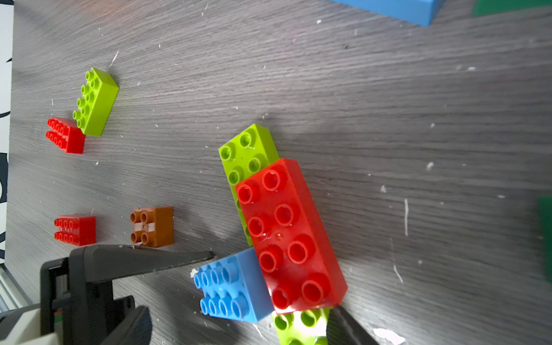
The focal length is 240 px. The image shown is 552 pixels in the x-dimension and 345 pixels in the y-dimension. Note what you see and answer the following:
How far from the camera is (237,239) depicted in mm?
170

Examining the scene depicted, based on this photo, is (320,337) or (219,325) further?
(219,325)

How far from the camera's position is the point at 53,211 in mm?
335

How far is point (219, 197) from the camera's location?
180 millimetres

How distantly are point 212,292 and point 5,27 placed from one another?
78.4cm

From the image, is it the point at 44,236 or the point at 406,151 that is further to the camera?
the point at 44,236

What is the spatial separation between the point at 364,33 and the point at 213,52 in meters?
0.11

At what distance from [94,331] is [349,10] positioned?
0.745ft

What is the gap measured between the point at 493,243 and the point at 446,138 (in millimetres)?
45

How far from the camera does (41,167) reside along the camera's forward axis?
367 millimetres

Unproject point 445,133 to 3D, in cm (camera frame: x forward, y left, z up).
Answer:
(12.1, -7.6, 1.6)

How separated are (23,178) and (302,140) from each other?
0.60 metres

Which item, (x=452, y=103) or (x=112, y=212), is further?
(x=112, y=212)

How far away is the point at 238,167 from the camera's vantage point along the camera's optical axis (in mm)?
146

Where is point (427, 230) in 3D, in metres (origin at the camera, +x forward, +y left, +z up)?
(0.122, -0.070, -0.026)

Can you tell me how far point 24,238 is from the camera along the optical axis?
1.330 ft

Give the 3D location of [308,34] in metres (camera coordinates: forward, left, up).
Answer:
(0.152, -0.018, 0.079)

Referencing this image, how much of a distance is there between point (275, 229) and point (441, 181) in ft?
0.26

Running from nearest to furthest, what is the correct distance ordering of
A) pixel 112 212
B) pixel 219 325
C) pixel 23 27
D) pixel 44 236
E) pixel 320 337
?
pixel 320 337 → pixel 219 325 → pixel 112 212 → pixel 44 236 → pixel 23 27

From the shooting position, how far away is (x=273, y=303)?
0.363 ft

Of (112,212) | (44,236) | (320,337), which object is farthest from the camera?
(44,236)

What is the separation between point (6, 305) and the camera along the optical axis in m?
0.45

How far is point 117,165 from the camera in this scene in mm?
250
